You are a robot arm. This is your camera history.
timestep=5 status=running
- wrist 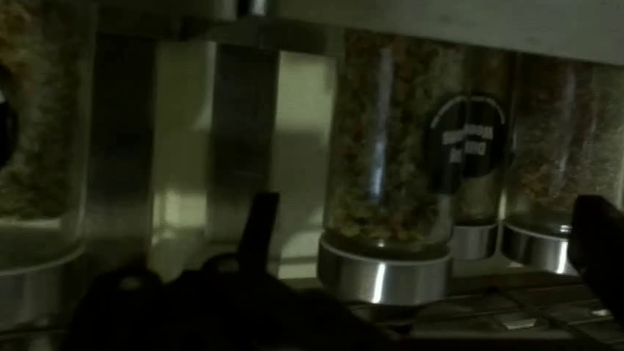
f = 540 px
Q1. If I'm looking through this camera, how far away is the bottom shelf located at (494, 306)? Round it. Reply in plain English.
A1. The camera is 26 cm from the bottom shelf located at (494, 306).

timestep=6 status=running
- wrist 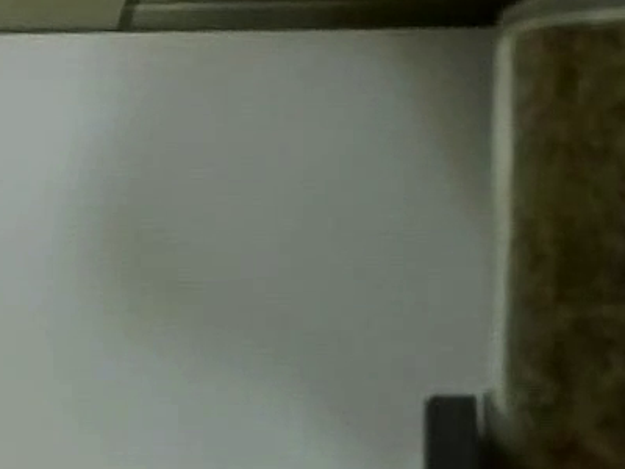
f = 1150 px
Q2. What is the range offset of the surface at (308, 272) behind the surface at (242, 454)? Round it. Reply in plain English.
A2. 6 cm more distance.

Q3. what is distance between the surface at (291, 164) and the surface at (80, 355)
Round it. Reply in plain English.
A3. Approximately 14 cm.

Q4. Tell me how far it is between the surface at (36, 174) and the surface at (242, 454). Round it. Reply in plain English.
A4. Around 14 cm.

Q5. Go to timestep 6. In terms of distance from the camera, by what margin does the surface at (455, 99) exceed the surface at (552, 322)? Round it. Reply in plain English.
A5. 44 cm farther.

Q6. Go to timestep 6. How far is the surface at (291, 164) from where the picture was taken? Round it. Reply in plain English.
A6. Depth: 52 cm.

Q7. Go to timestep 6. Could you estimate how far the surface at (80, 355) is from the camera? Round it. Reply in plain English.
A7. Estimated at 42 cm.

